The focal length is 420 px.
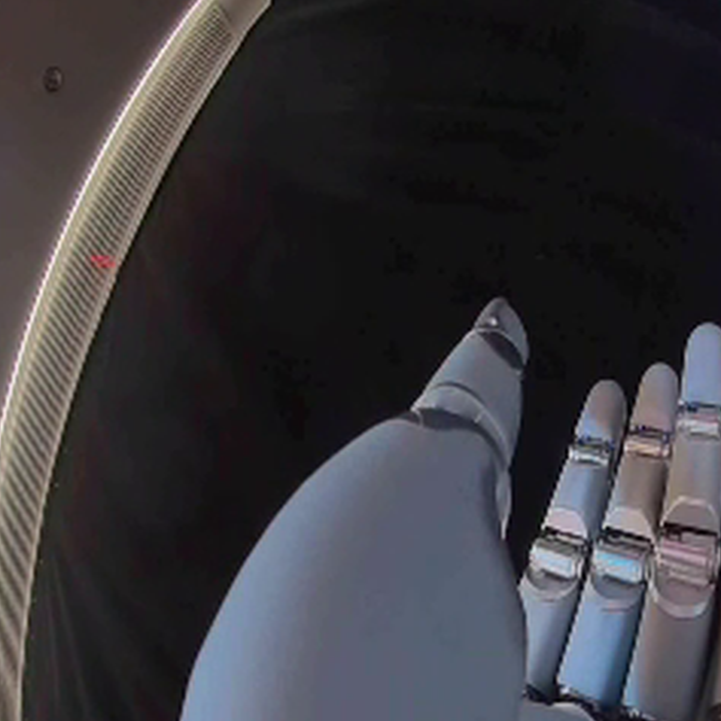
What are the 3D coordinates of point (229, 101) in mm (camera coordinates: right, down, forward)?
(-410, -616, 1163)

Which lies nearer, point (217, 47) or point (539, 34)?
point (539, 34)

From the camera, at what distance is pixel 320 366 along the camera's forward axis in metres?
0.683

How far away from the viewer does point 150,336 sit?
0.934 metres

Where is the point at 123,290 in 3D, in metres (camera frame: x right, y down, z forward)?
(-0.657, -0.172, 1.074)

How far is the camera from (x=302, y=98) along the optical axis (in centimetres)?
99.1

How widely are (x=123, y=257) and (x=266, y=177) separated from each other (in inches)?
20.60

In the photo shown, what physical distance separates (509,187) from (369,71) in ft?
1.575

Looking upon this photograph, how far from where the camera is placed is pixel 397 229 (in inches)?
27.92

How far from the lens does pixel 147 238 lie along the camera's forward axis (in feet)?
3.600

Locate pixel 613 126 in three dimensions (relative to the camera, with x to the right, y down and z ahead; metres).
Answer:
(0.409, -0.350, 0.592)

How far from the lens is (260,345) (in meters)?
0.760

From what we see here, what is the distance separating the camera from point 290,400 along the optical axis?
689 mm

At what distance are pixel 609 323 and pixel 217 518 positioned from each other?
2.193 ft

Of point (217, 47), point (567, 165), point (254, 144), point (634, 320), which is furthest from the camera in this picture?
point (217, 47)

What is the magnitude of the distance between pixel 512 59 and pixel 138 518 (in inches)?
41.47

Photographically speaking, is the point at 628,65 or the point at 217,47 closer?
the point at 628,65

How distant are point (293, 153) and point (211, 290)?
0.979ft

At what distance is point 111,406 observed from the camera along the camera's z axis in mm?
931

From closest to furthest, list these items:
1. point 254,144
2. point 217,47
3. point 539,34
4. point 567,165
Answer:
point 567,165, point 539,34, point 254,144, point 217,47

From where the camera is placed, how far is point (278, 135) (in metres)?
0.974

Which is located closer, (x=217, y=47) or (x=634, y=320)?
(x=634, y=320)

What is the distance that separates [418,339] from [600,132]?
43.4cm
